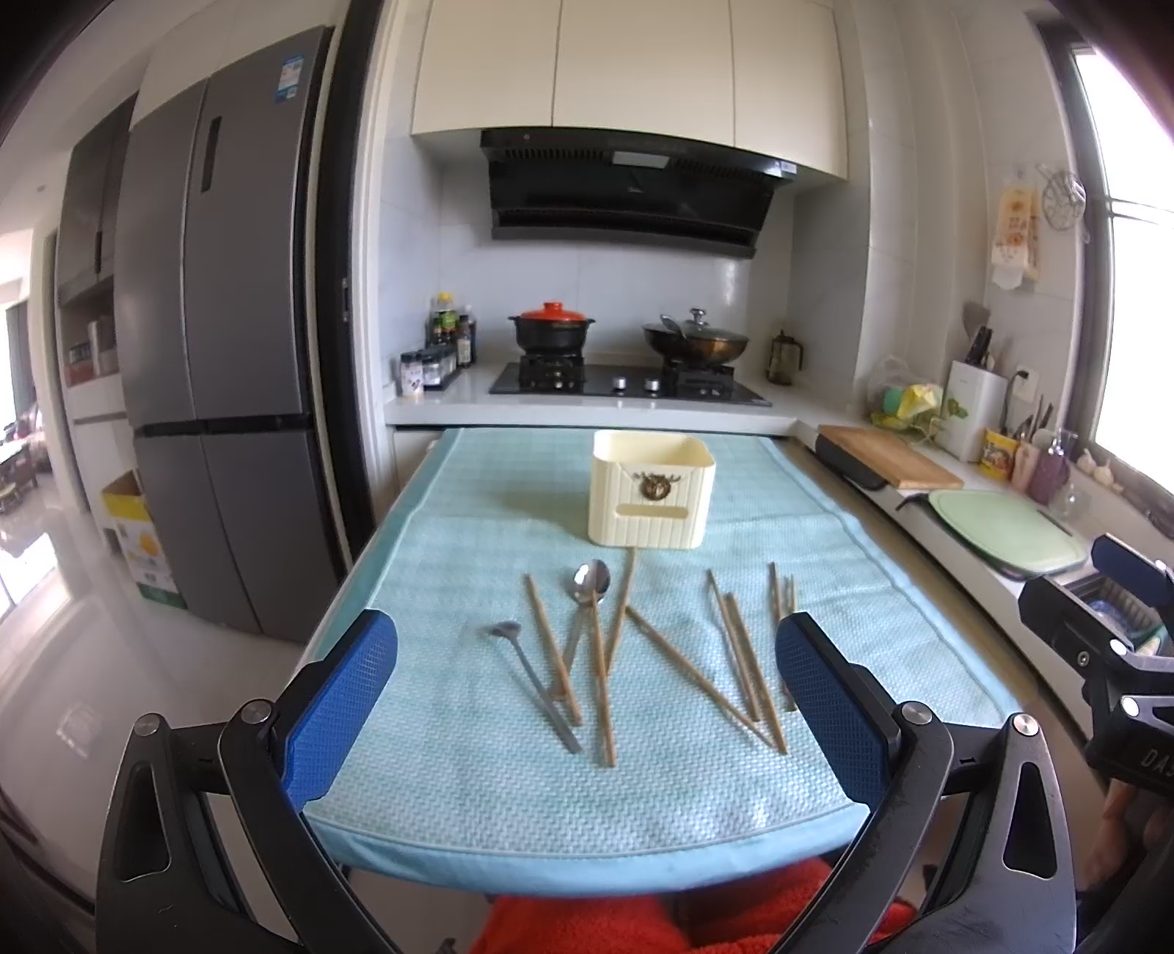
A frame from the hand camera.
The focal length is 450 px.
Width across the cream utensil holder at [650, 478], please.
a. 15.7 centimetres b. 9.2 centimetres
a
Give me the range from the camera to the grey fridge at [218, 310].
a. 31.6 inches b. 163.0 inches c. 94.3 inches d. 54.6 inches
a
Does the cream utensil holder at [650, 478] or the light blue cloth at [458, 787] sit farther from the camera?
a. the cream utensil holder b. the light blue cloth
a
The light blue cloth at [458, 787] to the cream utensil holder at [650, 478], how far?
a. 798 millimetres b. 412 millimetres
b
